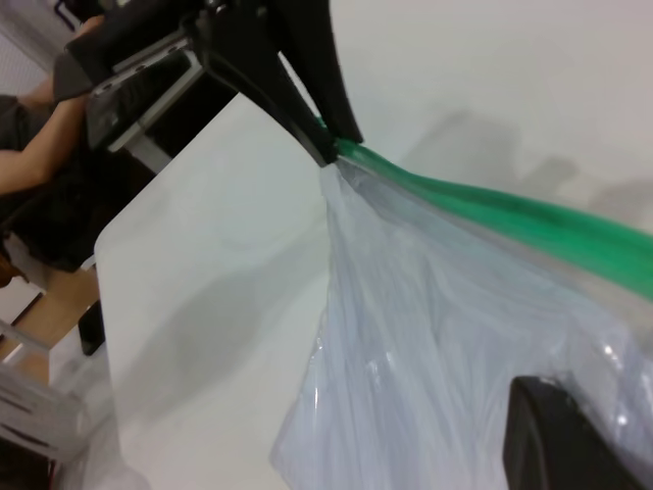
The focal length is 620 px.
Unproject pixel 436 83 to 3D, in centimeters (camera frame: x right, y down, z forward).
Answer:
(9.7, -14.1, 52.4)

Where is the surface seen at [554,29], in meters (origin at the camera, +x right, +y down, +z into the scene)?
(0.173, -0.165, 0.466)

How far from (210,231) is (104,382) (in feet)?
2.681

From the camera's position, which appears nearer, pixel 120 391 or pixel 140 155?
pixel 120 391

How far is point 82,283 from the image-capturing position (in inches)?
93.49

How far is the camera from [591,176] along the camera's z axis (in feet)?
1.207

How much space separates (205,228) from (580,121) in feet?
1.239

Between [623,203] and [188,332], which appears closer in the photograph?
[623,203]

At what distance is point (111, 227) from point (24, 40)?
8.903 ft

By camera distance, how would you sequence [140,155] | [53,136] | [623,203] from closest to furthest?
[623,203] → [140,155] → [53,136]

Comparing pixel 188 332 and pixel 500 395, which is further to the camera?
pixel 188 332

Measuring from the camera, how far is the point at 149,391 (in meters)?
0.541

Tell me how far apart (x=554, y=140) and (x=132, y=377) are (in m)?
0.411

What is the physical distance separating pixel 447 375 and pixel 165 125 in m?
0.975

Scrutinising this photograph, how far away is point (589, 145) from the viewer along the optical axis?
0.382 meters

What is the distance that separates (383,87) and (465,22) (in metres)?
0.089

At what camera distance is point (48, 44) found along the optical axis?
122.61 inches

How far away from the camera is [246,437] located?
43.0cm

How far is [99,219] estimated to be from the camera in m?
1.878

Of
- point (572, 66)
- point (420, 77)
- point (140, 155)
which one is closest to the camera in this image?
point (572, 66)

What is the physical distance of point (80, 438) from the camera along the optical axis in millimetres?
1241

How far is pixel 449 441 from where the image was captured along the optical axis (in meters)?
0.287

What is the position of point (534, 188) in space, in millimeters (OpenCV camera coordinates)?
(134, -39, 392)
